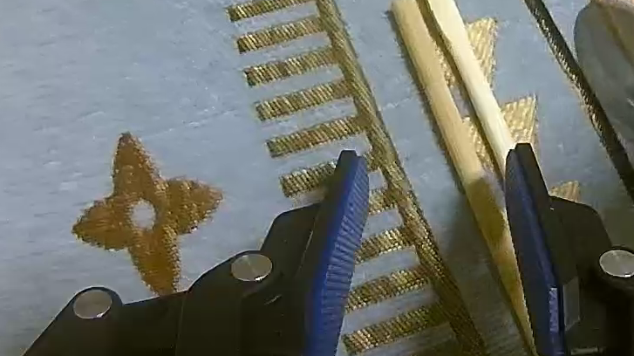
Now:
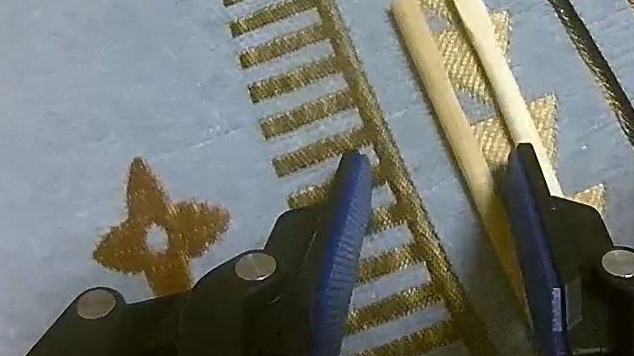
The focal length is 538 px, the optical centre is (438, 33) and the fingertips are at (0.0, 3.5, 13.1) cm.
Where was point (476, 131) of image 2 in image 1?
[466, 126]
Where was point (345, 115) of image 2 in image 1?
[340, 103]
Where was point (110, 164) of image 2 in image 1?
[101, 140]
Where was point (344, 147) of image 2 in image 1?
[339, 135]
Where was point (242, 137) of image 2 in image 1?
[238, 119]
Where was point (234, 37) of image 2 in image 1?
[232, 21]
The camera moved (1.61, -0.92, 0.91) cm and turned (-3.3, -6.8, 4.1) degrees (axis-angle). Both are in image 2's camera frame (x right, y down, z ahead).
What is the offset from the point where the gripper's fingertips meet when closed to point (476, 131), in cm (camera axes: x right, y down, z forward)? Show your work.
Match in image 1: (466, 126)
Lens distortion: small
Corrected for the turn = (466, 126) rotated by (3.3, 6.8, -4.1) degrees = (536, 91)
Disparity in x = 536 - 476 = 60 px
Pixels from centre = 536 - 438 = 98 px
Depth = (focal length · move right - pixels from centre · move ahead) / disparity = (538 · 1.61 - 98 · 0.91) / 60 = (866.18 - 89.18) / 60 = 777 / 60 = 12.9 cm
Right of the camera = (x - centre x) · depth / focal length = (476 - 438) · 12.9 / 538 = 0.9 cm
Down from the camera = (y - centre y) · depth / focal length = (131 - 33) · 12.9 / 538 = 2.3 cm
Offset = (right, down, depth) - fingertips = (0.9, 2.3, 12.9) - (0.0, 3.5, 13.1) = (0.9, -1.2, -0.2) cm
Would the fingertips close on that exact spot? maybe
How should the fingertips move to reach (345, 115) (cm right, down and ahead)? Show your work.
Match in image 1: (340, 103)
Lens distortion: small
Corrected for the turn = (340, 103) rotated by (3.3, 6.8, -4.1) degrees = (409, 75)
Disparity in x = 409 - 345 = 64 px
Pixels from centre = 409 - 438 = -29 px
Depth = (focal length · move right - pixels from centre · move ahead) / disparity = (538 · 1.61 - (-29) · 0.91) / 64 = (866.18 - (-26.39)) / 64 = 892.57 / 64 = 13.9 cm
Right of the camera = (x - centre x) · depth / focal length = (345 - 438) · 13.9 / 538 = -2.4 cm
Down from the camera = (y - centre y) · depth / focal length = (115 - 33) · 13.9 / 538 = 2.1 cm
Offset = (right, down, depth) - fingertips = (-2.4, 2.1, 13.9) - (0.0, 3.5, 13.1) = (-2.4, -1.4, 0.8) cm
Would the fingertips close on that exact spot? maybe
